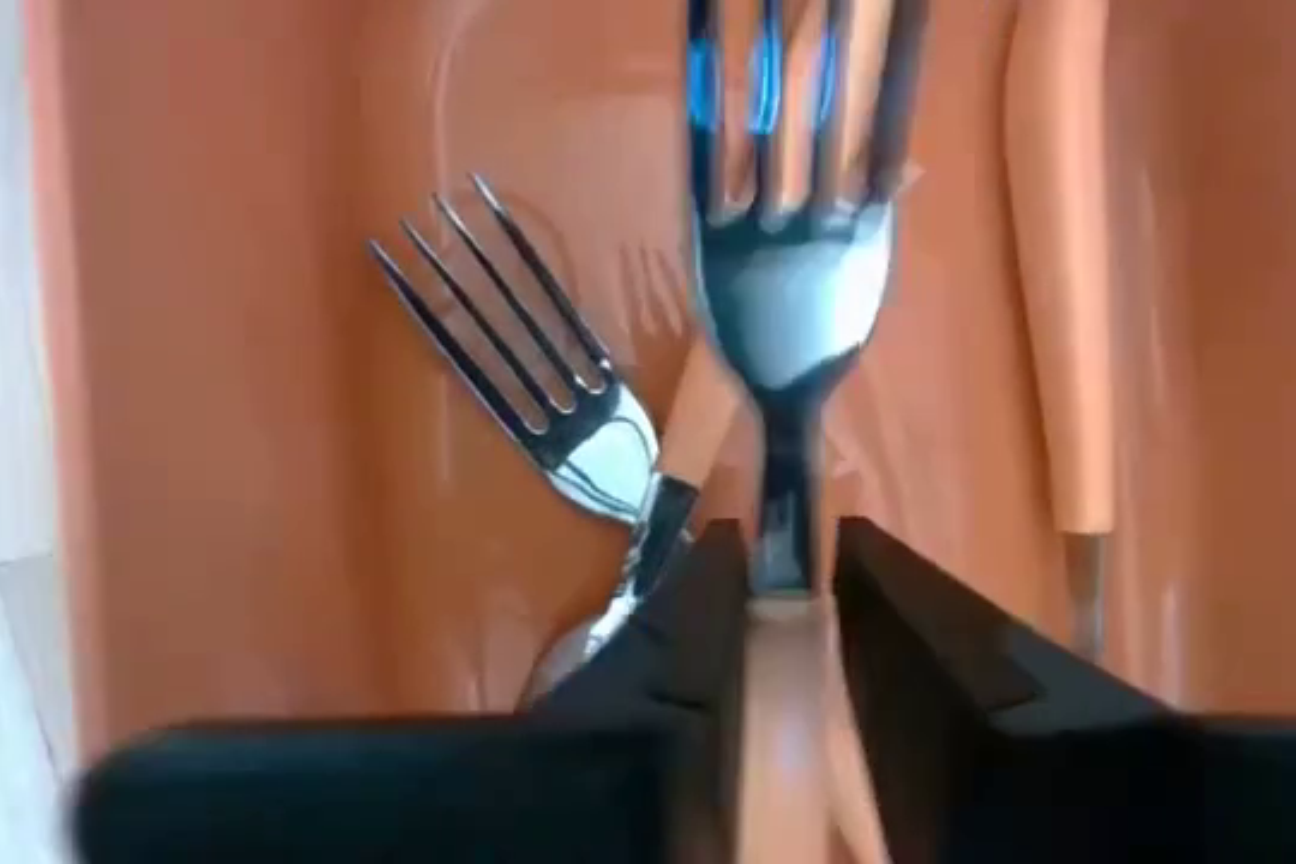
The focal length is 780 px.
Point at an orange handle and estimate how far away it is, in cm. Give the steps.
Pixel: (1054, 80)
Edge pixels: (1020, 268), (1106, 267)
Size in the image = √((1106 - 1020)² + (268 - 267)²) = 86 px
Real size ≈ 1.5 cm
Depth = focal length · real size / size in the image = 780 · 1.5 / 86 = 13.6 cm
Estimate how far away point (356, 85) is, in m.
0.13
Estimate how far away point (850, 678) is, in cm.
9.2
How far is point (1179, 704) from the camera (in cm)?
15.6
